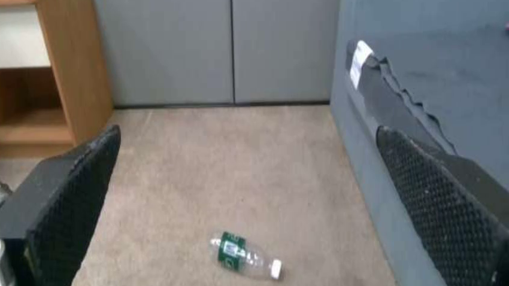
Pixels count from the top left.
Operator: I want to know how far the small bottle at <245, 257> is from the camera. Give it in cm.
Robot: 72.7 centimeters.
